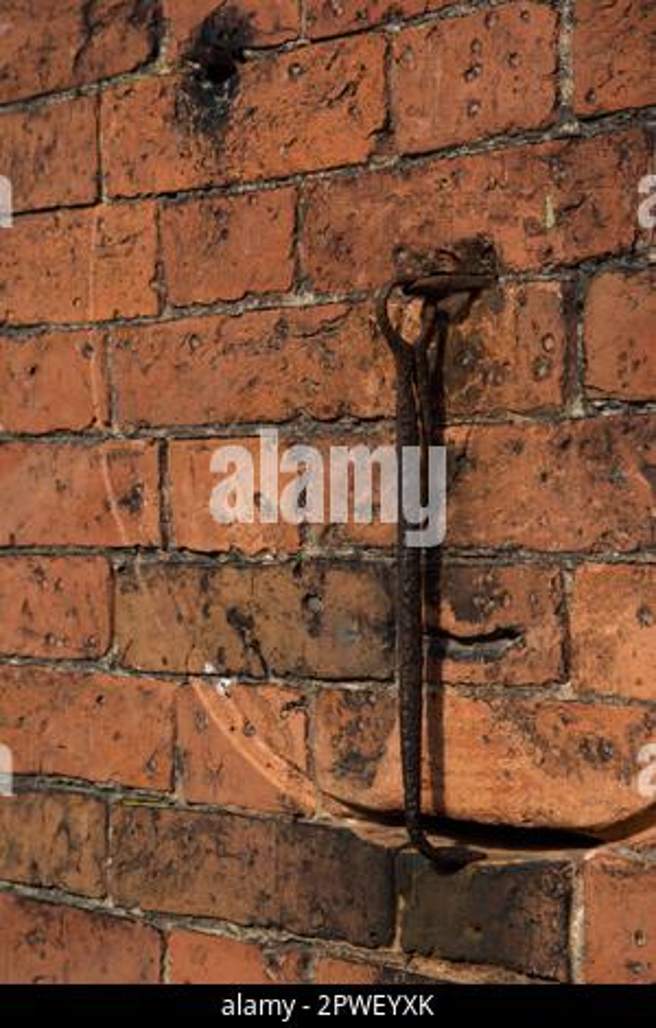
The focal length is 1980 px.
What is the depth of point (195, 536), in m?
1.346
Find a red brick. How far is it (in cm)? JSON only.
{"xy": [256, 880], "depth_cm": 132.3}
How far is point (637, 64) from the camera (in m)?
1.182
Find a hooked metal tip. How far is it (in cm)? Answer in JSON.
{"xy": [447, 285], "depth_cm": 123.7}
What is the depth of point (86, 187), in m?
1.380
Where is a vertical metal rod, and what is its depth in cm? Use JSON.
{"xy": [414, 558], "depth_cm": 124.3}
